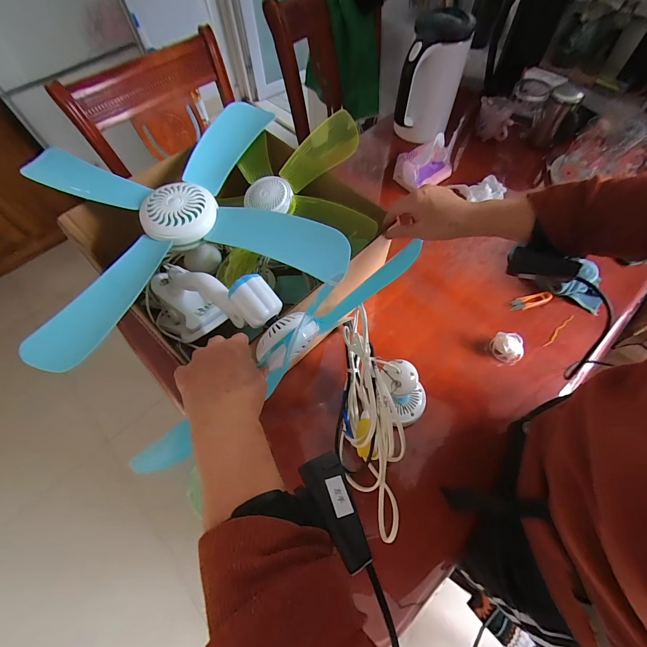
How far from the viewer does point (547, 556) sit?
12.49 inches

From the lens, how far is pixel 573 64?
2.858ft

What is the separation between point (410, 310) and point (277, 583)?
1.829ft

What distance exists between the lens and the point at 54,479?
1188mm

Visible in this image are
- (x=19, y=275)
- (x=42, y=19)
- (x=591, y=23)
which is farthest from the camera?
(x=19, y=275)

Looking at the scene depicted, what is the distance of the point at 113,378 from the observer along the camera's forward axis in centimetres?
121.7

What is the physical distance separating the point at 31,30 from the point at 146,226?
1.40 metres

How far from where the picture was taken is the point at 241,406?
10.16 inches

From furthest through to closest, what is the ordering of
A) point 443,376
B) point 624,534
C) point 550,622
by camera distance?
point 443,376 > point 550,622 > point 624,534

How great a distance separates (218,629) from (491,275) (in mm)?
705

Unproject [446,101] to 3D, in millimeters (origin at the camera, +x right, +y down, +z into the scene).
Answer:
(336, -605, 881)

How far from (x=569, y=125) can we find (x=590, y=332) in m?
0.58

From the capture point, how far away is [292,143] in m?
2.20

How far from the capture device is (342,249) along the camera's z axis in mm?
469

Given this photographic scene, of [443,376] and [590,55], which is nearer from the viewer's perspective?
[443,376]

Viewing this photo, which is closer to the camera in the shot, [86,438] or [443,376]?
[443,376]

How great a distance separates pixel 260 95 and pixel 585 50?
1.83m

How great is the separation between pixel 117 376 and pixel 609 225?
1431mm

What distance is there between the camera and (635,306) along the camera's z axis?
0.63 metres

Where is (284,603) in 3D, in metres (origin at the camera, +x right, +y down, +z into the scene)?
(-0.019, 0.137, 0.158)

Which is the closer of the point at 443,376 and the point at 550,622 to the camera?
the point at 550,622

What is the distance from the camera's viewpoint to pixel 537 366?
567 millimetres

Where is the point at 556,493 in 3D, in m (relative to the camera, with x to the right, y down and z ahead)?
(0.208, 0.151, 0.287)
